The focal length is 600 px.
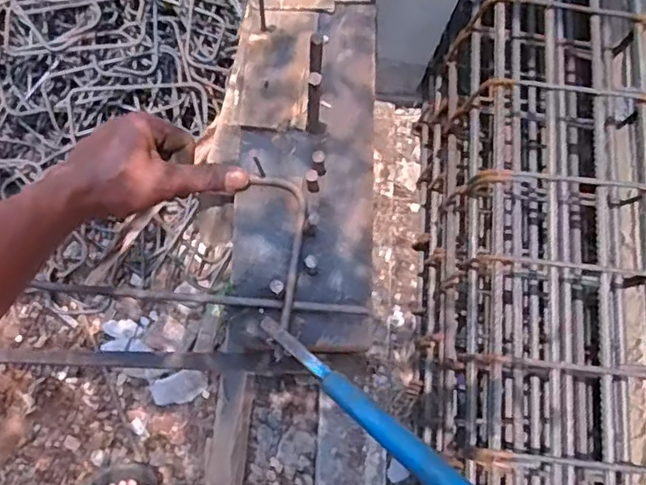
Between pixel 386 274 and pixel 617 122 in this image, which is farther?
pixel 386 274

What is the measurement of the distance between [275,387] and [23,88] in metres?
0.78

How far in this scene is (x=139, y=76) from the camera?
46.24 inches

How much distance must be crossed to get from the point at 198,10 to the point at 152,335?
70.5 centimetres

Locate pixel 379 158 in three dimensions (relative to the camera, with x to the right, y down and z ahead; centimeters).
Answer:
(12.8, -19.0, 137.7)

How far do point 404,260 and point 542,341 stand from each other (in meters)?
0.37

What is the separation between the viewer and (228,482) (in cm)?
113.9

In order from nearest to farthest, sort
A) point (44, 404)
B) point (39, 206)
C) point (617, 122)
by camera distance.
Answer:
point (39, 206), point (617, 122), point (44, 404)

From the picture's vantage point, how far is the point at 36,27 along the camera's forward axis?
114.7cm

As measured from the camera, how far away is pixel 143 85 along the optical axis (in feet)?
3.89

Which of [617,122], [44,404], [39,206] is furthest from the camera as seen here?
[44,404]

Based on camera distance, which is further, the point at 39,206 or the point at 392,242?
the point at 392,242

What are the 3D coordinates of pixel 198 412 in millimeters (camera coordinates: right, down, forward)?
(-251, 344, 1211)

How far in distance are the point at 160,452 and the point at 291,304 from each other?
0.85 metres

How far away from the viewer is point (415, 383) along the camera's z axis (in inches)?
47.37

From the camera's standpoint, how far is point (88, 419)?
46.23 inches

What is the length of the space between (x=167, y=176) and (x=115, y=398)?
0.84 m

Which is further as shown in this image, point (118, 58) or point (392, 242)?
point (392, 242)

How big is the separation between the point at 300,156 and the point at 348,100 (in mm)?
68

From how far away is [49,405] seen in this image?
1.16m

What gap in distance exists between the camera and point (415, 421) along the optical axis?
3.846 feet

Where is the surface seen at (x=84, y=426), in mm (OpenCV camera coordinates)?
(-471, 363, 1171)

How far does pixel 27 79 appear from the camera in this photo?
115.0 centimetres
